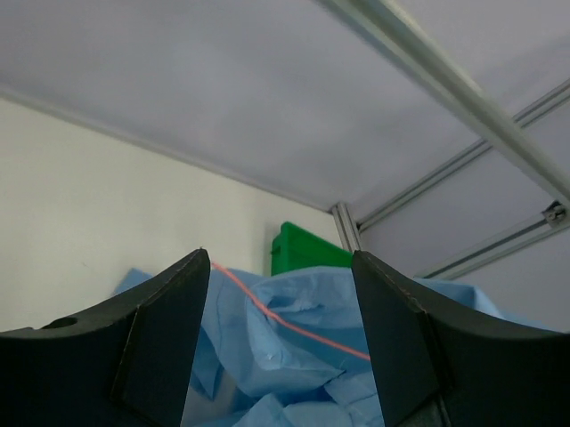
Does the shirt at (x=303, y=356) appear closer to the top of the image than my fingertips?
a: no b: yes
a
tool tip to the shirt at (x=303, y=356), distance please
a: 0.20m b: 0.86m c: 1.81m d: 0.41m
a
